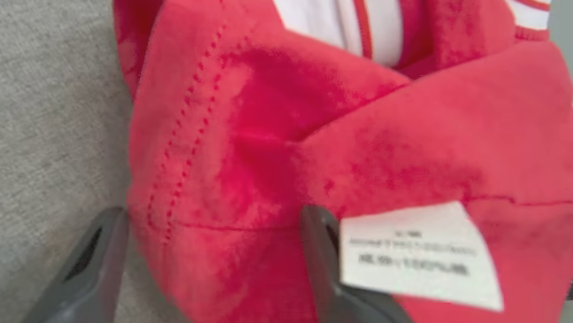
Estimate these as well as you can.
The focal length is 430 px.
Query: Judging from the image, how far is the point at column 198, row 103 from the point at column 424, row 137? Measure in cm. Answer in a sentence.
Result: The direct distance between the point at column 198, row 103 and the point at column 424, row 137 works out to 5.2 cm.
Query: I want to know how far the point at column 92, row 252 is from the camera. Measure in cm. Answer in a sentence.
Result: From the lens, the point at column 92, row 252 is about 8.4 cm away.
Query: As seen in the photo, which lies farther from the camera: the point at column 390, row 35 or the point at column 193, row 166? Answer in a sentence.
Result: As for the point at column 390, row 35 and the point at column 193, row 166, the farther away is the point at column 390, row 35.
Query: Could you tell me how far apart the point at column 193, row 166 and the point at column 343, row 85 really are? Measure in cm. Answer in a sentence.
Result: The distance from the point at column 193, row 166 to the point at column 343, row 85 is 4.0 cm.
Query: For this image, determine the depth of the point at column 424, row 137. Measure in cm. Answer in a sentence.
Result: As far as I can tell, the point at column 424, row 137 is 10.6 cm from the camera.
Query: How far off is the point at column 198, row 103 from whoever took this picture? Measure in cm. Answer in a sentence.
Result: Relative to the camera, the point at column 198, row 103 sits at a depth of 9.3 cm.
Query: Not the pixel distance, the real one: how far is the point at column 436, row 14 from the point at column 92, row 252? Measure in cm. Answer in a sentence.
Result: The straight-line distance between the point at column 436, row 14 and the point at column 92, row 252 is 12.2 cm.
